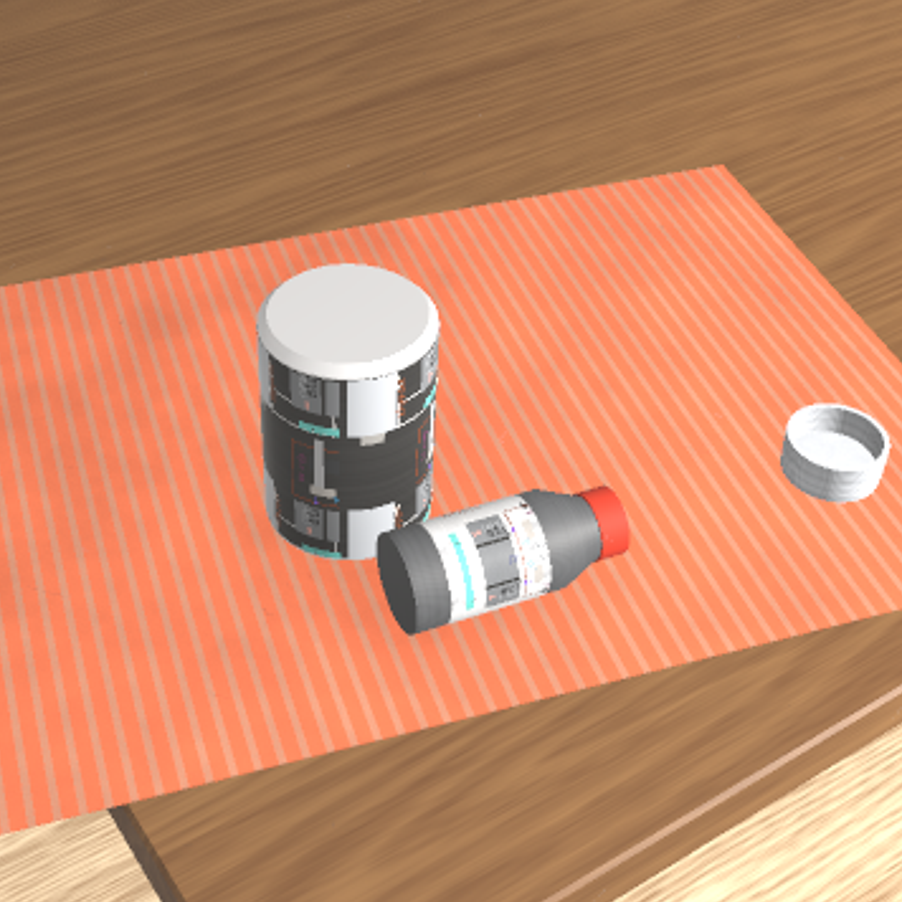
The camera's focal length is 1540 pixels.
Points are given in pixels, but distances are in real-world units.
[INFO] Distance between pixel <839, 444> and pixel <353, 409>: 25.3 cm
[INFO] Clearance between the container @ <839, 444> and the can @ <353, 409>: 16.4 cm
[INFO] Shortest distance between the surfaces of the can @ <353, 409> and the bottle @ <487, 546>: 1.0 cm
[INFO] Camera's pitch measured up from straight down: 47°
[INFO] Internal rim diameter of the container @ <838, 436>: 4.1 cm
